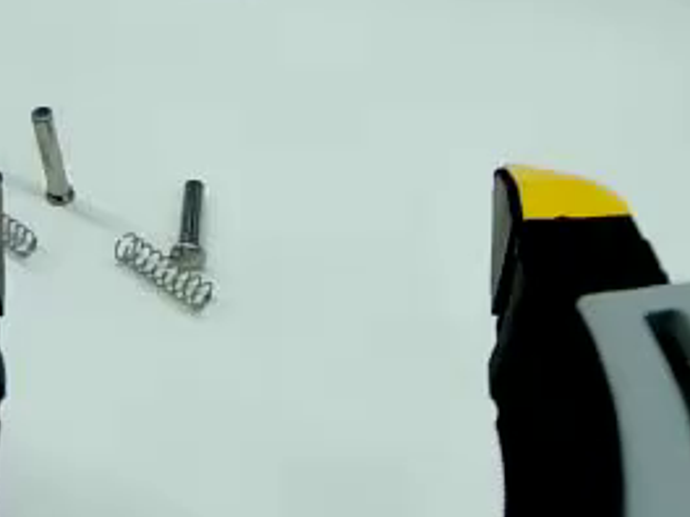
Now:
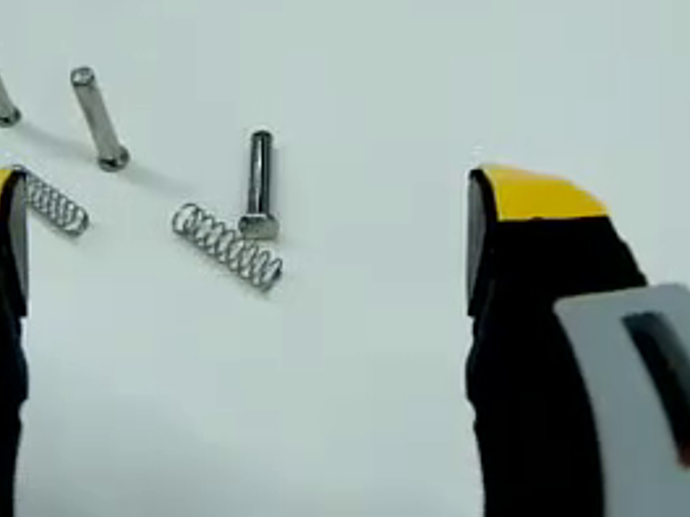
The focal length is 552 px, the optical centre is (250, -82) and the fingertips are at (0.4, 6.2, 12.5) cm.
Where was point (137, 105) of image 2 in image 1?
[83, 151]
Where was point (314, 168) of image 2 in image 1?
[245, 214]
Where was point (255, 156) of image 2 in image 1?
[187, 201]
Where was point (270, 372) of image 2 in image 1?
[202, 380]
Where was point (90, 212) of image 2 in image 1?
[38, 236]
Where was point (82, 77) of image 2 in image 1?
[41, 116]
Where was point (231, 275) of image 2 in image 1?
[166, 297]
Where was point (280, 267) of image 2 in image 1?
[212, 292]
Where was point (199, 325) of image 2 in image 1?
[138, 337]
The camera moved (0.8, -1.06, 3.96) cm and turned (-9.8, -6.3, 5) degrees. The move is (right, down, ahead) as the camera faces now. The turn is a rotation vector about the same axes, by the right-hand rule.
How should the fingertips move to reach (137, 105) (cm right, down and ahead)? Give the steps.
Same point in image 1: (83, 151)
Lens distortion: too large to triangulate
Depth ≈ 29.6 cm
Right of the camera ≈ -6.4 cm
Down from the camera ≈ 10.6 cm
Offset = (right, down, depth) - fingertips = (-6.4, 10.6, 29.6) - (0.4, 6.2, 12.5) = (-6.8, 4.4, 17.1) cm
Would closing now pinch that exact spot? no
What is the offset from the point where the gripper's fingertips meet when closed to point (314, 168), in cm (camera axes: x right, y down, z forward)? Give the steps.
Same point in image 1: (245, 214)
Lens distortion: too large to triangulate
Depth ≈ 23.8 cm
Right of the camera ≈ 3.0 cm
Down from the camera ≈ 11.7 cm
Offset = (right, down, depth) - fingertips = (3.0, 11.7, 23.8) - (0.4, 6.2, 12.5) = (2.6, 5.5, 11.3) cm
Would closing now pinch that exact spot? no
